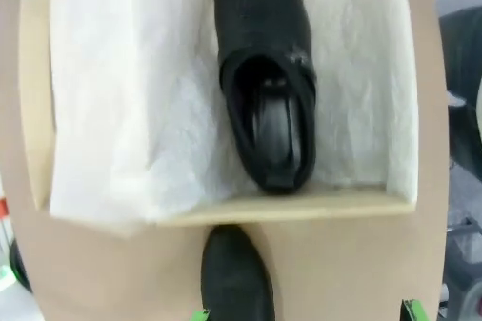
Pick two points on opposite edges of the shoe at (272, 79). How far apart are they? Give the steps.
Real size ≈ 6.8 cm
Edges: (220, 83), (314, 76)
Apparent size = √((314 − 220)² + (83 − 76)²) = 94 px
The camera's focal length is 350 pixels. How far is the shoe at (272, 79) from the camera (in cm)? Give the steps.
Depth = focal length × real size / apparent size = 350 × 6.8 / 94 = 25.3 cm
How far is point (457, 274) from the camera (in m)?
0.981
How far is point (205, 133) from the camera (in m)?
0.248
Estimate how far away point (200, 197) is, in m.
0.244
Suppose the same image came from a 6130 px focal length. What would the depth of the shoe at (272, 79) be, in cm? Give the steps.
Depth = focal length × real size / apparent size = 6130 × 6.8 / 94 = 443.4 cm
